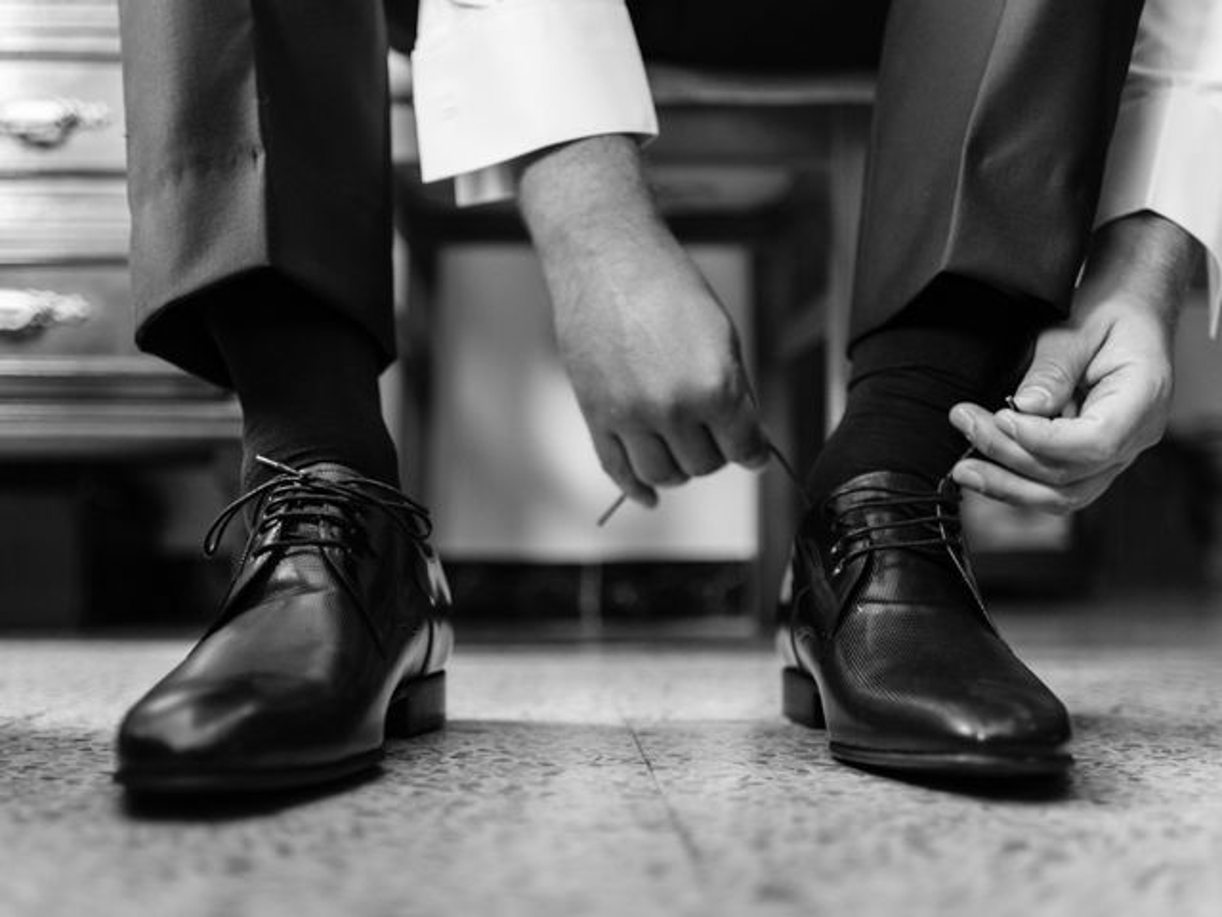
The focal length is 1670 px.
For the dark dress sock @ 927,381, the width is 3.1 in.
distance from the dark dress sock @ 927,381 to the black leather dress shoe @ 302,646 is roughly 14.2 in
